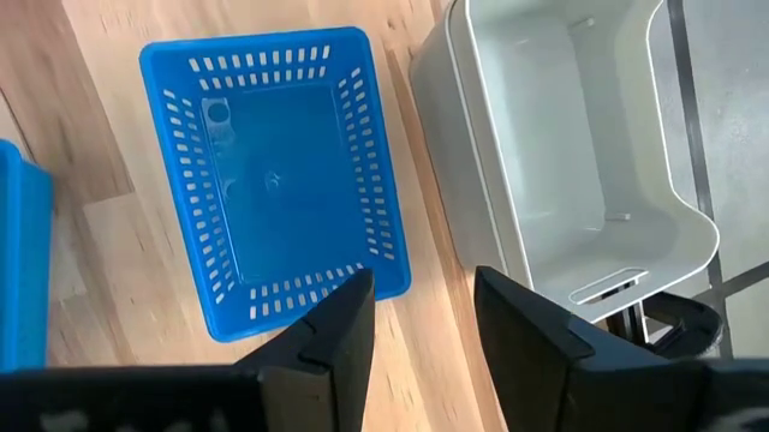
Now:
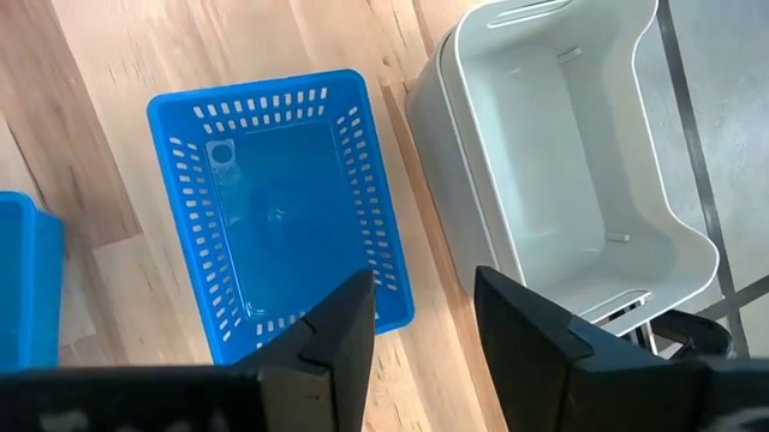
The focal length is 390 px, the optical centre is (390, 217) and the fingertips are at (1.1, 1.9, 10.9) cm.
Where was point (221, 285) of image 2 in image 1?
[214, 247]
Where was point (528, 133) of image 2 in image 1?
[533, 107]
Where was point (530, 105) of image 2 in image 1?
[537, 77]
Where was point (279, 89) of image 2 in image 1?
[279, 44]
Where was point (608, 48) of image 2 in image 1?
[622, 19]
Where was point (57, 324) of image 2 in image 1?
[46, 282]
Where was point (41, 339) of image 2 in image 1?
[29, 295]
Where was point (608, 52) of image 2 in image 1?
[622, 23]
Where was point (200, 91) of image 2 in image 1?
[195, 42]
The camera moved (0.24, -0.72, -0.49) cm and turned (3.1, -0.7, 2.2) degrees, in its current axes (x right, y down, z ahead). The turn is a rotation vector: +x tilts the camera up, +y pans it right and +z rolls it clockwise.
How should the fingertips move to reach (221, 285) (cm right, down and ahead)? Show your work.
Same point in image 1: (214, 247)
Lens distortion: small, but the shift is too small to rely on once the turn is undone
Depth ≈ 22.8 cm
Right of the camera = (x - centre x) × depth / focal length = (221 - 390) × 22.8 / 390 = -9.9 cm
Down from the camera = (y - centre y) × depth / focal length = (285 - 217) × 22.8 / 390 = 4.0 cm
From the fingertips = (right, down, depth) - fingertips = (-9.9, 4.0, 22.8) - (1.1, 1.9, 10.9) = (-11.0, 2.1, 11.9) cm
Between the fingers? no
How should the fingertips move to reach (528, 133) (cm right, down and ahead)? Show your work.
Same point in image 1: (533, 107)
Lens distortion: small
Without the rotation = (533, 107) rotated by (-3.1, 0.7, -2.2) degrees = (532, 124)
Shift in y = 124 - 133 = -9 px, too small to triangulate
Depth ≈ 31.0 cm
Right of the camera = (x - centre x) × depth / focal length = (528 - 390) × 31.0 / 390 = 11.0 cm
Down from the camera = (y - centre y) × depth / focal length = (133 - 217) × 31.0 / 390 = -6.7 cm
From the fingertips = (right, down, depth) - fingertips = (11.0, -6.7, 31.0) - (1.1, 1.9, 10.9) = (9.9, -8.6, 20.1) cm
Between the fingers? no
